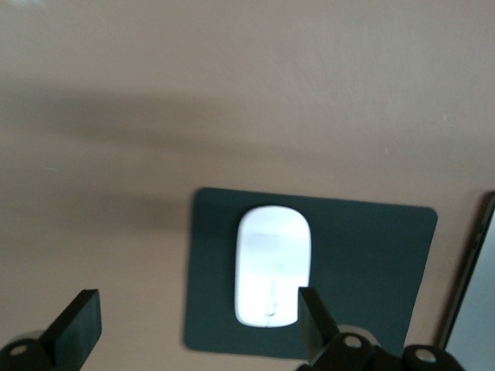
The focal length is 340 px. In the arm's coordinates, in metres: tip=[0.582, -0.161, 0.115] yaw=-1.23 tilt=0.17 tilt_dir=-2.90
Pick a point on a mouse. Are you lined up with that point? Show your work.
Mouse: pixel (272, 265)
Going straight down, the gripper lands at: (211, 204)
Offset right in the picture ~ 0.050 m
Offset up in the picture ~ -0.047 m
Picture right, in the arm's axes = (cos(yaw), sin(yaw)) = (cos(-1.23), sin(-1.23)) = (0.334, -0.942)
Picture up, in the arm's axes = (-sin(yaw), cos(yaw)) = (0.942, 0.334)
Move = offset right * picture right + offset up * picture up = 0.050 * (0.334, -0.942) + (-0.047) * (0.942, 0.334) = (-0.028, -0.063) m
New position = tip + move = (0.582, -0.161) + (-0.028, -0.063) = (0.554, -0.224) m
Distance to move = sqrt((-0.028)**2 + (-0.063)**2) = 0.069 m
Lined up (within 0.02 m)? 0.069 >= 0.02, so no
